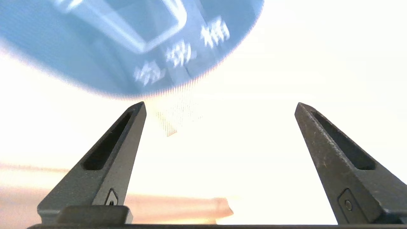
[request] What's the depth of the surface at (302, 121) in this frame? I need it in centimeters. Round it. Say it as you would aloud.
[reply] Twelve centimetres.
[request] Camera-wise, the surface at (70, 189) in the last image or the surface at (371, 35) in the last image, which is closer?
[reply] The surface at (70, 189) in the last image.
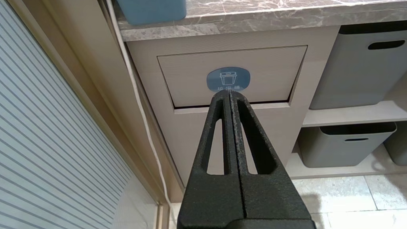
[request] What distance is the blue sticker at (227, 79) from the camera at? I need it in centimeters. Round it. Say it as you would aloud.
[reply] Sixty centimetres.
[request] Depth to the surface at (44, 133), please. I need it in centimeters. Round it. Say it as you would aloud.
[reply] Thirty-eight centimetres.
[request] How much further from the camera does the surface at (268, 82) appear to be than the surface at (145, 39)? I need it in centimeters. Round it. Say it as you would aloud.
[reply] Seventeen centimetres.
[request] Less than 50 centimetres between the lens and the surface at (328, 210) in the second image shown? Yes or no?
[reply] No.
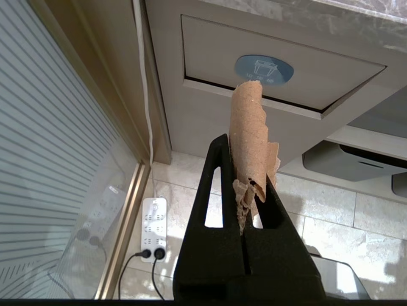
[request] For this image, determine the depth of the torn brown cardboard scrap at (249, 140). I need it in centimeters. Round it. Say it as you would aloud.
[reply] Eight centimetres.
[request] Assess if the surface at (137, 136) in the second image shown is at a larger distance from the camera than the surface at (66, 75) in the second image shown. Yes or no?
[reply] Yes.
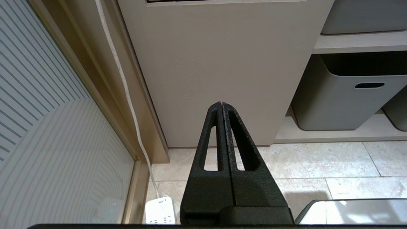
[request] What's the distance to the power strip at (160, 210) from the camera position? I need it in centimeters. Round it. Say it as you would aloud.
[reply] Sixty-nine centimetres.
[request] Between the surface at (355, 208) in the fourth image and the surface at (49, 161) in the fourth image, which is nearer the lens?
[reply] The surface at (49, 161) in the fourth image.
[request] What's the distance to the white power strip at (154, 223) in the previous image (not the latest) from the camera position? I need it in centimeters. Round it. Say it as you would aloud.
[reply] One hundred four centimetres.
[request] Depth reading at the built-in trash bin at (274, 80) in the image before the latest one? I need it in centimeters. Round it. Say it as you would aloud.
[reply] Fifty-one centimetres.
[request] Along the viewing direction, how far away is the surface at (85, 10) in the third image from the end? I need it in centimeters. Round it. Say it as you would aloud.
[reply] Thirty-seven centimetres.
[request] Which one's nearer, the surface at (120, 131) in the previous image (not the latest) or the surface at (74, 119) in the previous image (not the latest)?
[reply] The surface at (74, 119) in the previous image (not the latest).
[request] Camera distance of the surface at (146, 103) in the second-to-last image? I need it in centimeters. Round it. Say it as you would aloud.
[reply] Fifty-three centimetres.
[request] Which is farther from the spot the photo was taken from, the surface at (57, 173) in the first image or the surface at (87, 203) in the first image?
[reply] The surface at (57, 173) in the first image.
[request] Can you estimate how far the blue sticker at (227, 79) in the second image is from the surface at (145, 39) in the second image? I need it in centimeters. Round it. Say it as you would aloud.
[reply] Twenty-three centimetres.
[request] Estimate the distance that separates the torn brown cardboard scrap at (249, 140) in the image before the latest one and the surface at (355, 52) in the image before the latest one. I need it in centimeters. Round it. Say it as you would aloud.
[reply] Thirty-eight centimetres.
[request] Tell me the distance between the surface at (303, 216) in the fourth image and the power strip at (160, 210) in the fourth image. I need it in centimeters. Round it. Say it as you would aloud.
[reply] Forty-four centimetres.
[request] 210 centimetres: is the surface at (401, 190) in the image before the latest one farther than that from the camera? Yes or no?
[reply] No.
